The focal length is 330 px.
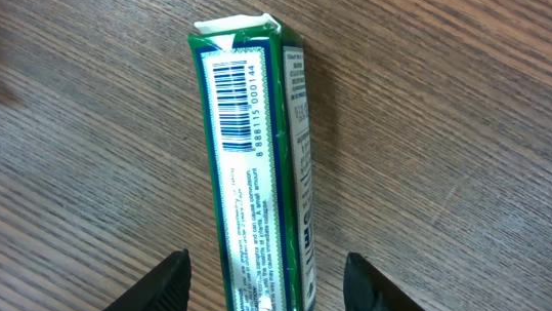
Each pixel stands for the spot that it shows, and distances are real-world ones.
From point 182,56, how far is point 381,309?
3.98 inches

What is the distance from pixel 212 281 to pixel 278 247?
0.06 metres

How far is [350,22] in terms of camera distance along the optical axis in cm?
11.0

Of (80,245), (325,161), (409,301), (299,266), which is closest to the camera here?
(409,301)

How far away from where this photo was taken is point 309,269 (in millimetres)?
108

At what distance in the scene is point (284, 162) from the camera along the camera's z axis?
9.2 cm

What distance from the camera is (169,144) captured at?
0.13m

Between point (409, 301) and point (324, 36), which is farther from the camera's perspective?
point (324, 36)

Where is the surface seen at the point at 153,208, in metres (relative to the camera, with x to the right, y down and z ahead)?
(-0.051, 0.022, 0.137)

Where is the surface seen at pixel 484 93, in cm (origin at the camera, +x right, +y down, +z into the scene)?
(6.9, -2.0, 11.0)

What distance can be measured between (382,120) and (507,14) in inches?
1.93

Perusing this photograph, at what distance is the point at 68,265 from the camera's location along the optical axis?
0.15 metres

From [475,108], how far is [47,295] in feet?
0.65

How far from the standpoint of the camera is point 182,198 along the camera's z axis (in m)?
0.13

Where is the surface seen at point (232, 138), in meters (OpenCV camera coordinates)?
(-0.012, -0.005, 0.090)

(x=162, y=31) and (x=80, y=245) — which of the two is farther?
(x=80, y=245)

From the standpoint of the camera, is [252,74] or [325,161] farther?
[325,161]

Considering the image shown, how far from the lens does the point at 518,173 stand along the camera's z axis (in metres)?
0.12

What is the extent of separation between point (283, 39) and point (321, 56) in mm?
30

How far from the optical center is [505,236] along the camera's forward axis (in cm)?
12.1

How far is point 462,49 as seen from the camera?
10.8cm

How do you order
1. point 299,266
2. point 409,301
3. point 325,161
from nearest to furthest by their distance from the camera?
1. point 409,301
2. point 299,266
3. point 325,161

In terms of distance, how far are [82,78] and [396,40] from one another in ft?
0.39
